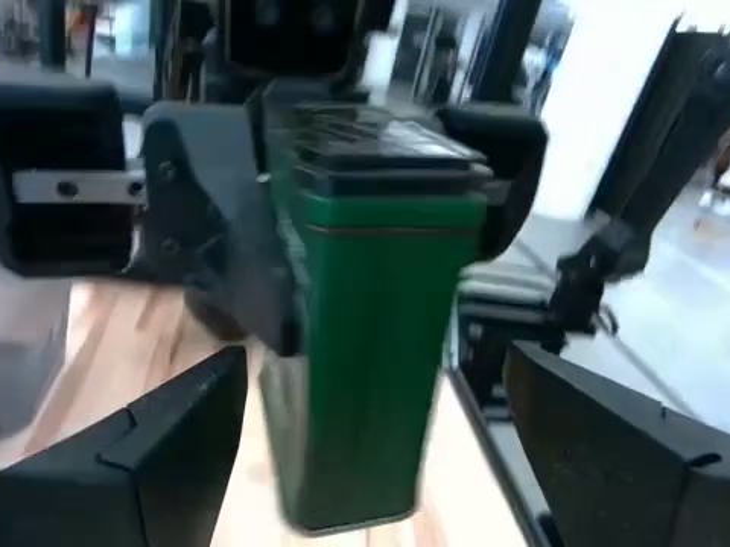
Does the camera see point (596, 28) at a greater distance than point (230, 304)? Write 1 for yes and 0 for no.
1
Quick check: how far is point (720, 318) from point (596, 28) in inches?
They're about 85.7 inches apart.
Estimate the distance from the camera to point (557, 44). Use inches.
I'd estimate 148.2 inches.
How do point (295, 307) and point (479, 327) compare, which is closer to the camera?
Going with point (295, 307).
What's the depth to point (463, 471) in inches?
Maybe 18.1 inches.
